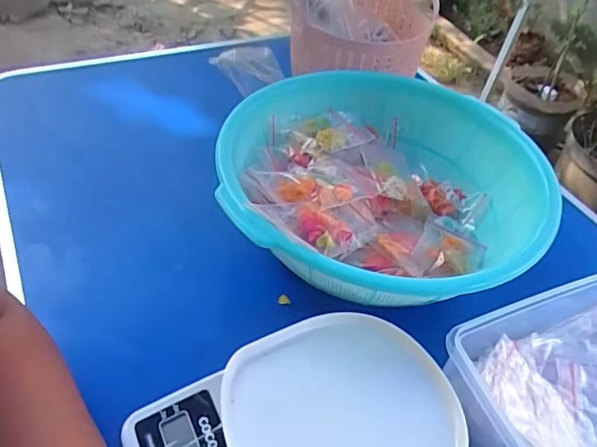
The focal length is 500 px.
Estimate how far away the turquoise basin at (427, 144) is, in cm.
47.4
